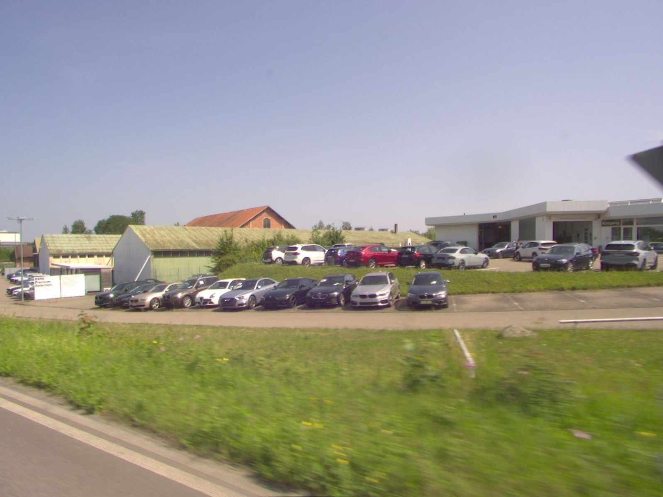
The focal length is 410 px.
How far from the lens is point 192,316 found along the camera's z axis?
19890 millimetres

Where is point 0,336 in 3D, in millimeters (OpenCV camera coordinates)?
(-5674, 1455, 6595)

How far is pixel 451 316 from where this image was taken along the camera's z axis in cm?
1590

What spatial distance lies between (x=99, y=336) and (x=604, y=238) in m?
49.9

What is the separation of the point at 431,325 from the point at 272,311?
30.0 feet

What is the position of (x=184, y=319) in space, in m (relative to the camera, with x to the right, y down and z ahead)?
(-6.97, 3.22, 18.77)

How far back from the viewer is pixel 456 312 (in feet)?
55.8

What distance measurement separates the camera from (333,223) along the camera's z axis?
156 ft

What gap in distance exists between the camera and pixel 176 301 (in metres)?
23.9

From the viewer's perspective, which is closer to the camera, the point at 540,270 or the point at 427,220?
the point at 540,270

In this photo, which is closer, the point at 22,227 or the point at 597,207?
the point at 22,227

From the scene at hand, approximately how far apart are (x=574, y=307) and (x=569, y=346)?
25.2 ft

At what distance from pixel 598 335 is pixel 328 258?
794 inches

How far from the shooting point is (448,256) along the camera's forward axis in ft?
81.8

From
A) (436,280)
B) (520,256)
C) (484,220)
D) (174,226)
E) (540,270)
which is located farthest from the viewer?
(484,220)

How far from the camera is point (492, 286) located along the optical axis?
21.8m

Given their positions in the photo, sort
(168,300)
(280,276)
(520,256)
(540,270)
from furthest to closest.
(520,256) → (280,276) → (168,300) → (540,270)

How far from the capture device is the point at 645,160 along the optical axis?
12.1 feet

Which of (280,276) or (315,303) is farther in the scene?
(280,276)

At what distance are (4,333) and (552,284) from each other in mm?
22050

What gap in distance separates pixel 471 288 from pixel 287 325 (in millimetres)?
11234

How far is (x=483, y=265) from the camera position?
26789 millimetres

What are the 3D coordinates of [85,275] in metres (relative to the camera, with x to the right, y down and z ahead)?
(-24.15, 2.52, 38.34)
